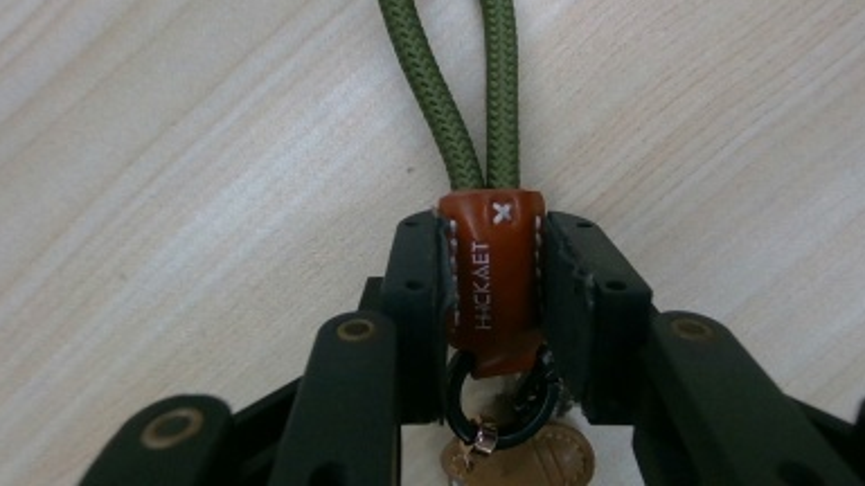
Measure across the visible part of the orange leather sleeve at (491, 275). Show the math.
Actual span: about 3.5 cm
Edges: (491, 190), (491, 374)
Span in the image = 374 - 190 = 184 px
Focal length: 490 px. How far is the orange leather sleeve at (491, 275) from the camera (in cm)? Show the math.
Distance = focal length * actual span / span in the image = 490 * 3.5 / 184 = 9.3 cm
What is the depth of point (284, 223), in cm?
12.1
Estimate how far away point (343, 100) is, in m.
0.118
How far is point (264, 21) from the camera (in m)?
0.118
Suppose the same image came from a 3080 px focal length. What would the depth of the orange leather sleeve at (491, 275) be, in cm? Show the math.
Distance = focal length * actual span / span in the image = 3080 * 3.5 / 184 = 58.6 cm
